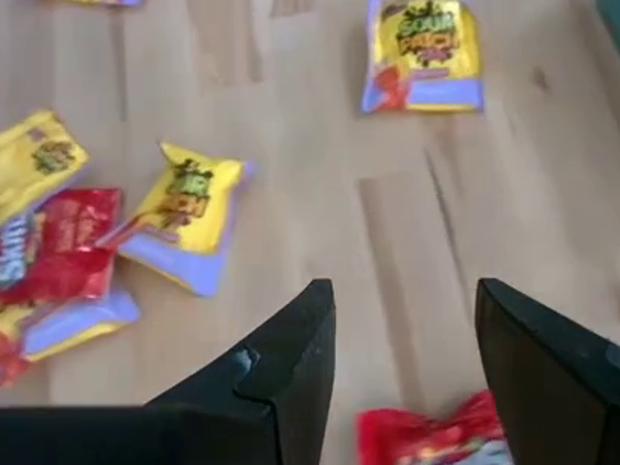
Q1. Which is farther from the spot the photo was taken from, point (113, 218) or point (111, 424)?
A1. Point (113, 218).

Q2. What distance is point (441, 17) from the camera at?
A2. 11.5 in.

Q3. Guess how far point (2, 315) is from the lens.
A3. 10.3 in.

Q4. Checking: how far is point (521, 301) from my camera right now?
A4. 3.5 in.

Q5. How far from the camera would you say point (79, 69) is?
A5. 13.3 in.

